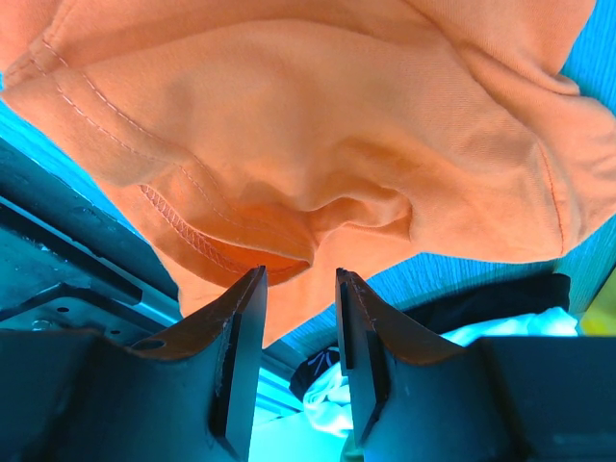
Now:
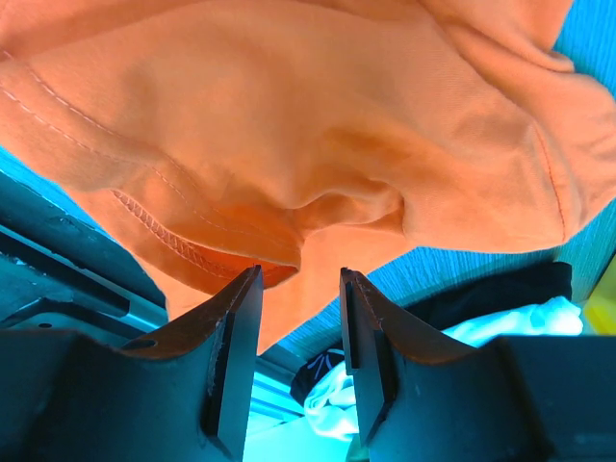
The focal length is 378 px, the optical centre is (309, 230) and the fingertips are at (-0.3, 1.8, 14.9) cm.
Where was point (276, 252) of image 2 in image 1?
[289, 249]
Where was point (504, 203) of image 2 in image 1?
[507, 215]
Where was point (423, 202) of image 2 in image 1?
[430, 211]
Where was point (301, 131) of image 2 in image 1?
[320, 139]
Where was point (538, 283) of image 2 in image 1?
[536, 293]
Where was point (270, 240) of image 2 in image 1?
[284, 237]
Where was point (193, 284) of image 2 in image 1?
[207, 277]
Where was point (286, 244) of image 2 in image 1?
[299, 242]
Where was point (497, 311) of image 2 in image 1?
[495, 318]
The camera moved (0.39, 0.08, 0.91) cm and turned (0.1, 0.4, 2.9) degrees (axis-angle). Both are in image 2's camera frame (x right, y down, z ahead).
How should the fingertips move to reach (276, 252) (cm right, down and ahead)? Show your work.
In image 1: (289, 249)
Lens distortion: small
With the camera's turn undone = (289, 249) rotated by (-0.1, -0.4, -2.9) degrees = (287, 251)
Disparity in x = 287 - 276 = 11 px
Pixels from centre = 287 - 309 = -22 px
Depth = (focal length * move right - pixels from centre * move ahead) / disparity = (378 * 0.39 - (-22) * 0.91) / 11 = (147.42 - (-20.02)) / 11 = 167.44 / 11 = 15.2 cm
Right of the camera = (x - centre x) * depth / focal length = (276 - 309) * 15.2 / 378 = -1.3 cm
Down from the camera = (y - centre y) * depth / focal length = (252 - 230) * 15.2 / 378 = 0.9 cm
From the fingertips = (right, down, depth) - fingertips = (-1.3, 0.9, 15.2) - (-0.3, 1.8, 14.9) = (-1.0, -0.9, 0.3) cm
Would closing now pinch that exact spot? maybe
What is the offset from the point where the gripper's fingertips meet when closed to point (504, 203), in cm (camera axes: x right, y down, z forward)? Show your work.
In image 1: (507, 215)
Lens distortion: small
With the camera's turn undone = (507, 215) rotated by (-0.1, -0.4, -2.9) degrees = (503, 206)
Disparity in y = 206 - 203 = 3 px, too small to triangulate
Depth: about 15.2 cm
Right of the camera = (x - centre x) * depth / focal length = (504 - 309) * 15.2 / 378 = 7.8 cm
Down from the camera = (y - centre y) * depth / focal length = (203 - 230) * 15.2 / 378 = -1.1 cm
From the fingertips = (right, down, depth) - fingertips = (7.8, -1.1, 15.2) - (-0.3, 1.8, 14.9) = (8.1, -2.9, 0.3) cm
Would closing now pinch that exact spot? no
